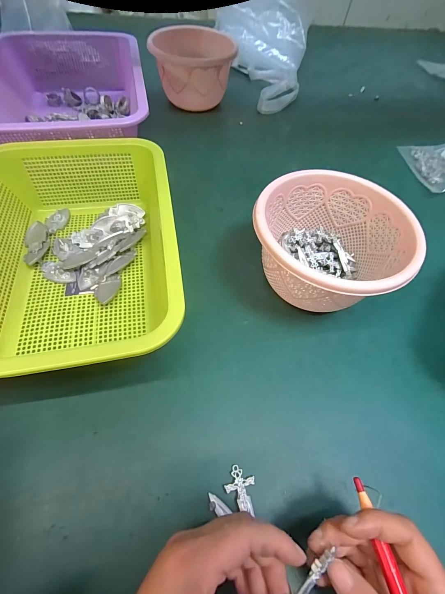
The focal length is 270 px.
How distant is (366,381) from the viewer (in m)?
0.260

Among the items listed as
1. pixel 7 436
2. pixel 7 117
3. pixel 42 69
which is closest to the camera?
pixel 7 436

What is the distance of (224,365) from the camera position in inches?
10.25

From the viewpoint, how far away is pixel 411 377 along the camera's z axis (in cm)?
26.4

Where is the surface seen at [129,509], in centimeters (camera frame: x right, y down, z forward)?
(-6.7, 15.4, 19.7)

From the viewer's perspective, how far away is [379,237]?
287 millimetres

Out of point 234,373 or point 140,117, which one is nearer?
point 234,373

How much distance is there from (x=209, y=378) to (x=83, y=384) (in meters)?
0.111

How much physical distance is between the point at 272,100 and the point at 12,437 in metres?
0.619

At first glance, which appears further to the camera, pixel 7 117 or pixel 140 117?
pixel 7 117

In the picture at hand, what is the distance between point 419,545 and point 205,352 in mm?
190

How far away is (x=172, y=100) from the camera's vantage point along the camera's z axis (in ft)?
1.616

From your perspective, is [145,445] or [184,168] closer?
[145,445]

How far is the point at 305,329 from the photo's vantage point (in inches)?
10.95

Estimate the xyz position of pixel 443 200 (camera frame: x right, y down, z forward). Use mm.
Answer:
(326, -142, 402)

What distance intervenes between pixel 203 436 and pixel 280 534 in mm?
92

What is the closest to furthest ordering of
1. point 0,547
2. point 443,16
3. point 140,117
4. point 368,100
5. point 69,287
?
1. point 0,547
2. point 69,287
3. point 140,117
4. point 368,100
5. point 443,16

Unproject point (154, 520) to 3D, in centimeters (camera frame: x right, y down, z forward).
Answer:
(-4.8, 16.0, 19.5)

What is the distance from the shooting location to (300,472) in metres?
0.217

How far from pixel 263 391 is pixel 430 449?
14.7 centimetres

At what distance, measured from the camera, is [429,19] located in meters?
1.450

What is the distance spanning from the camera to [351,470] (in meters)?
0.218

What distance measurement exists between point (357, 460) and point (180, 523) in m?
0.146
